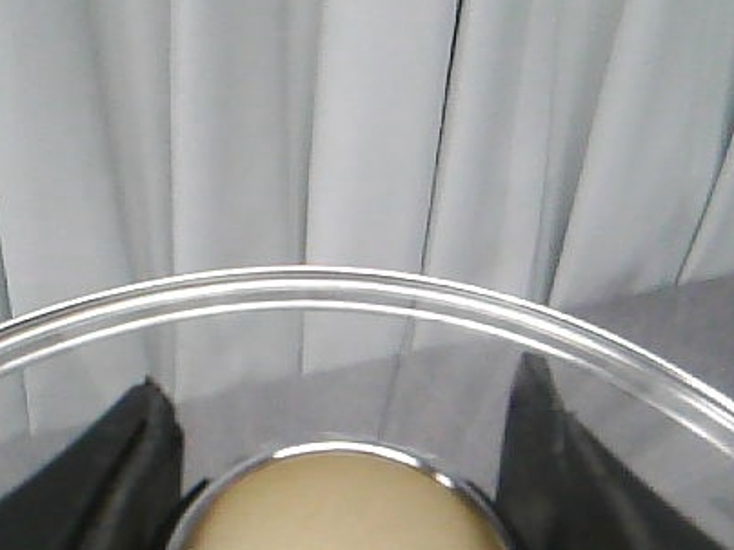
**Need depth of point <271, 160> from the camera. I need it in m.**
Roughly 0.566 m

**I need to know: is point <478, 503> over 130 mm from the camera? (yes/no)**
No

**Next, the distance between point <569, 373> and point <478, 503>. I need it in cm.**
Roughly 10.1 cm

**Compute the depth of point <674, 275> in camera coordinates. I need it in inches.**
Roughly 31.1 in

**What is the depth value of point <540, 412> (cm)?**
Roughly 11.5 cm

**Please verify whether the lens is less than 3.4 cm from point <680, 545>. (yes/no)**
No

